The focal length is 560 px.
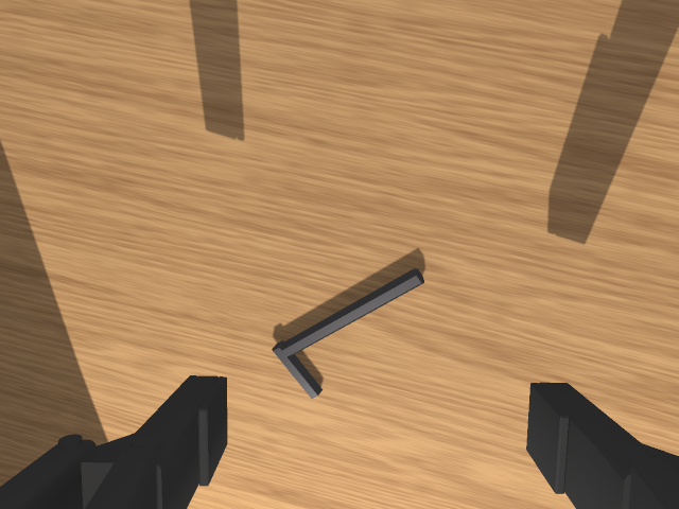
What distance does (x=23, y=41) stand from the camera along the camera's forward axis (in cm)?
18.7

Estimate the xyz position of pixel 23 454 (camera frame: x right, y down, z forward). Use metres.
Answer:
(-0.151, 0.095, 0.266)

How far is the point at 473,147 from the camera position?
0.570ft

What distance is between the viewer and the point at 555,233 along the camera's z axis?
0.179m

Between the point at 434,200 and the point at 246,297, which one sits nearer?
the point at 434,200

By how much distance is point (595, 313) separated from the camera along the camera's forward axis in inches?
7.36

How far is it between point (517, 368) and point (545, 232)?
0.052 meters

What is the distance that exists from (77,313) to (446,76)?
0.170 m

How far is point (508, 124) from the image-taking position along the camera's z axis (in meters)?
0.169

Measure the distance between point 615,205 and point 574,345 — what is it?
51 millimetres

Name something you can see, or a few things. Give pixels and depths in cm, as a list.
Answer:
- hex key (337, 323): 20.0 cm

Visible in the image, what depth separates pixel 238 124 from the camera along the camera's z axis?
185 millimetres

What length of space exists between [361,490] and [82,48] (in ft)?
0.655

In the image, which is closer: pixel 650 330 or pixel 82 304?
pixel 650 330

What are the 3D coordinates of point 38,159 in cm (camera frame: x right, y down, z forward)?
(-11.0, -3.5, 20.3)

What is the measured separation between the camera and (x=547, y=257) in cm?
18.3

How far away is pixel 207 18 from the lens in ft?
0.569

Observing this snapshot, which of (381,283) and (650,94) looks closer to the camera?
(650,94)
